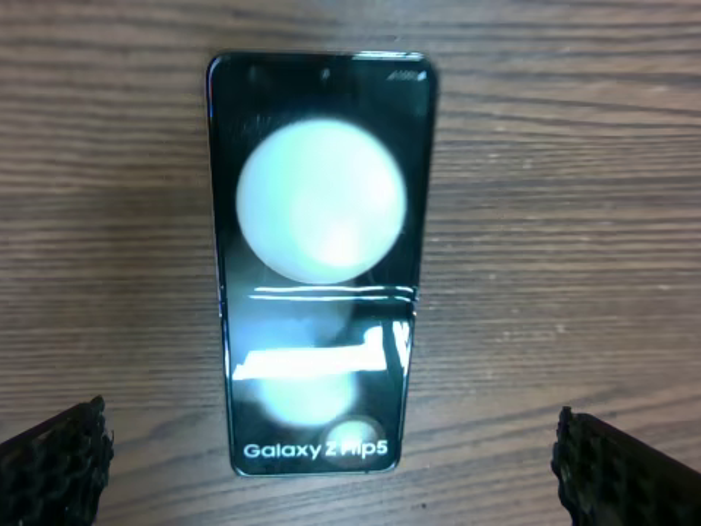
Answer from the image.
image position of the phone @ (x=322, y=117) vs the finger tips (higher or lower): higher
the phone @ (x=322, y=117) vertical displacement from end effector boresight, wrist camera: 0.049m up
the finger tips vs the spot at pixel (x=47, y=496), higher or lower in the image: higher
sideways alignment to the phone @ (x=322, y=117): 0.004m left
